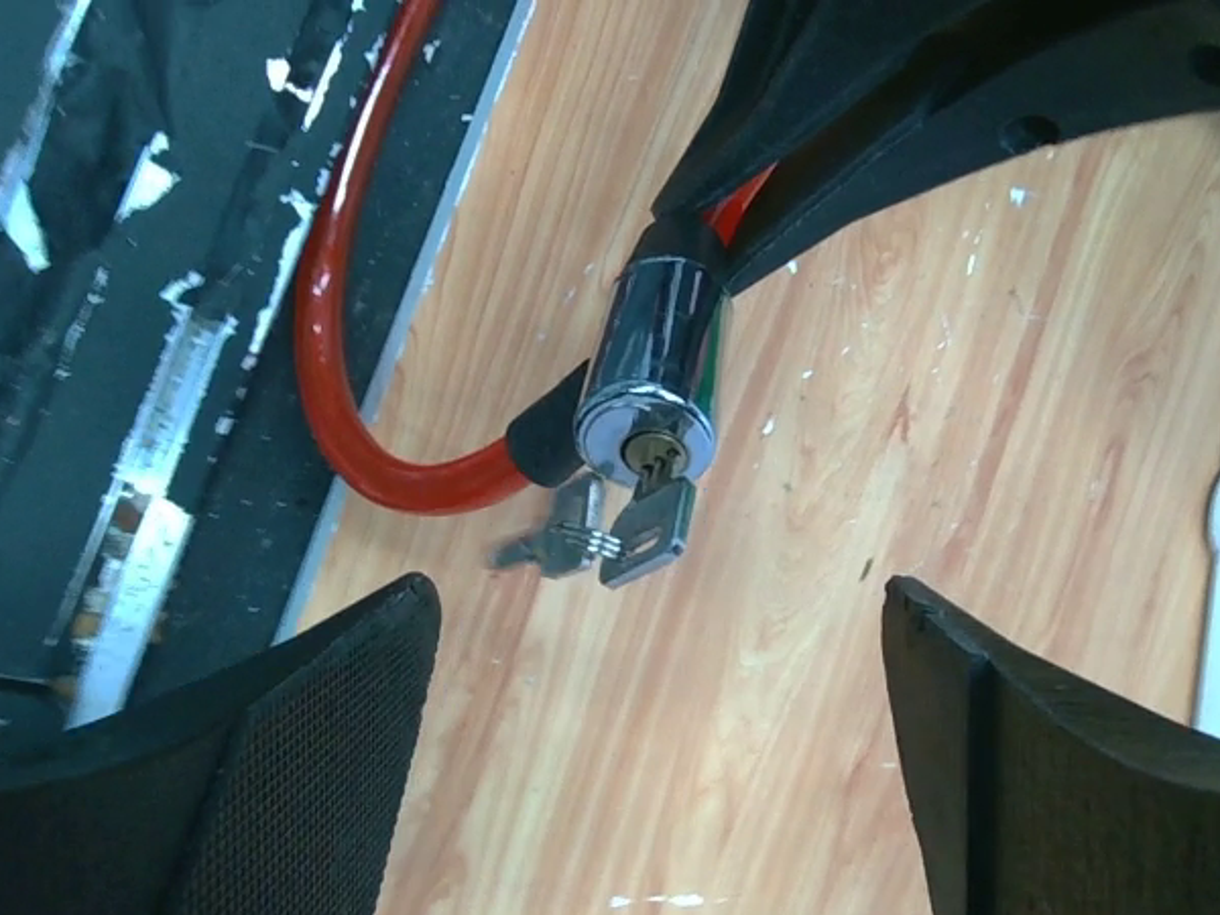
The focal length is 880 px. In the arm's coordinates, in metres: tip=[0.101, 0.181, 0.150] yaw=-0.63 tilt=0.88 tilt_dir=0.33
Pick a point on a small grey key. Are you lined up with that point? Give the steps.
Small grey key: pixel (649, 527)
Where the gripper would land if it went straight down: (413, 480)
Offset right in the image ≈ -0.004 m
Offset up in the image ≈ 0.013 m (measured parallel to the ground, though from here the point appears below the landing spot)
Image right, in the arm's axes = (cos(yaw), sin(yaw)) = (cos(-0.63), sin(-0.63)) = (0.808, -0.589)
Image up, in the arm's axes = (-sin(yaw), cos(yaw)) = (0.589, 0.808)
Move = offset right × image right + offset up × image up = -0.004 × (0.808, -0.589) + 0.013 × (0.589, 0.808) = (0.004, 0.013) m
Target = tip + move = (0.101, 0.181) + (0.004, 0.013) = (0.105, 0.194) m
Distance to move = √(0.004² + 0.013²) = 0.014 m
Lined up (within 0.02 m)? 0.014 < 0.02, so yes
